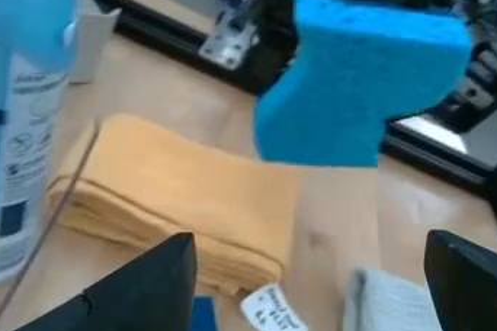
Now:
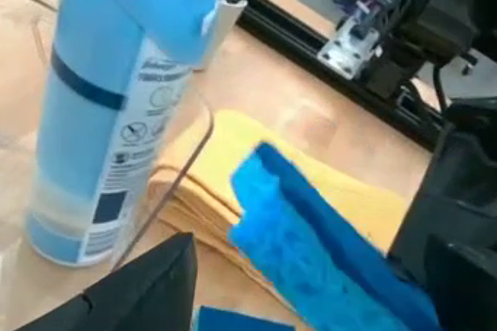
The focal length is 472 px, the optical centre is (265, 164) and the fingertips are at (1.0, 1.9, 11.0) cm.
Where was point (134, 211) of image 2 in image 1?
[38, 221]
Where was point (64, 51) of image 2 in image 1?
out of view
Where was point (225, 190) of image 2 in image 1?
[128, 189]
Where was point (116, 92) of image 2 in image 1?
out of view
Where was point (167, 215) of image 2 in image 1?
[74, 221]
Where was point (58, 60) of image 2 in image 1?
out of view
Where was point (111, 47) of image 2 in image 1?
out of view
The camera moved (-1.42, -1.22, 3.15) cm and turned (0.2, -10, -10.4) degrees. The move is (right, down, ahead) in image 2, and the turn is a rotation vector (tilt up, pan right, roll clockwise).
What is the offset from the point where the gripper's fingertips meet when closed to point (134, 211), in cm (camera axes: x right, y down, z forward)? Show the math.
Match in image 1: (38, 221)
Lens distortion: small
Without the rotation = (38, 221) rotated by (-0.2, 10, 10.4) degrees = (126, 187)
Disparity in y = 187 - 211 = -24 px
Pixels from centre = 187 - 164 = 23 px
Depth = (focal length · move down - pixels from centre · move ahead) / disparity = (472 · (-1.22) - 23 · 3.15) / (-24) = (-575.84 - 72.45) / (-24) = -648.29 / (-24) = 27.0 cm
Right of the camera = (x - centre x) · depth / focal length = (134 - 265) · 27.0 / 472 = -7.5 cm
Down from the camera = (y - centre y) · depth / focal length = (211 - 164) · 27.0 / 472 = 2.7 cm
Offset = (right, down, depth) - fingertips = (-7.5, 2.7, 27.0) - (1.0, 1.9, 11.0) = (-8.5, 0.8, 16.0) cm
Between the fingers? no
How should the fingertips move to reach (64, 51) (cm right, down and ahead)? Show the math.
Match in image 1: out of view, so can't triangulate
Depth by eye ≈ 18.3 cm
Right of the camera = (x - centre x) · depth / focal length = (64 - 265) · 18.3 / 472 = -7.8 cm
Down from the camera = (y - centre y) · depth / focal length = (51 - 164) · 18.3 / 472 = -4.4 cm
Offset = (right, down, depth) - fingertips = (-7.8, -4.4, 18.3) - (1.0, 1.9, 11.0) = (-8.8, -6.3, 7.3) cm
Between the fingers? no
